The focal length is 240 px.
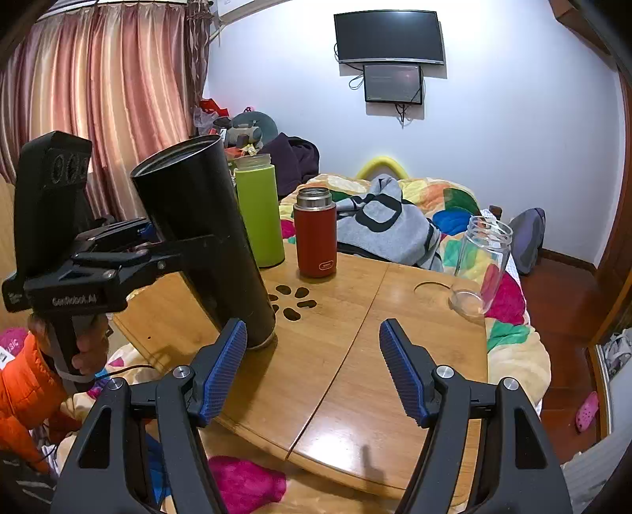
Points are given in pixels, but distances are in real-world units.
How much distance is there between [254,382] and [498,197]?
1.88 m

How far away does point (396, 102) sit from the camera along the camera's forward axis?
4.266 ft

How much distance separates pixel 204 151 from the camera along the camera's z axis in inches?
4.56

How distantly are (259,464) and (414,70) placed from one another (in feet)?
6.05

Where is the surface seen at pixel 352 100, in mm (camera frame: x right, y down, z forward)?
(301, -1161, 1450)

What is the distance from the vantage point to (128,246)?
0.16 metres

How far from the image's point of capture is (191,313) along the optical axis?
11.92 inches

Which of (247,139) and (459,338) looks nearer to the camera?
(459,338)

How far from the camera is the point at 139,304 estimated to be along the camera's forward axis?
0.32 metres

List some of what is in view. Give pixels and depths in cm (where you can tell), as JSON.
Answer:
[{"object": "green bottle", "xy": [259, 214], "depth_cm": 35.8}, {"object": "clear glass bottle", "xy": [482, 265]}, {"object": "cup", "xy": [205, 191], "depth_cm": 12.7}, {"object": "red flask", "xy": [316, 237], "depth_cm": 33.2}]

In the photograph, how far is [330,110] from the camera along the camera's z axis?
156.1cm

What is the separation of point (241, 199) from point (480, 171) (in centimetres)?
168.3

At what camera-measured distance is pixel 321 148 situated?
176.8 centimetres

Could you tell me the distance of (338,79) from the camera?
4.564 feet

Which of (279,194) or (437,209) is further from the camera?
(279,194)

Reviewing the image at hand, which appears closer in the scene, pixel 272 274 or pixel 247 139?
pixel 272 274

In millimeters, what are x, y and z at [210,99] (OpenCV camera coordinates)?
(-891, -1447, 1684)

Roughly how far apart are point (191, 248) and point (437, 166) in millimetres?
1761
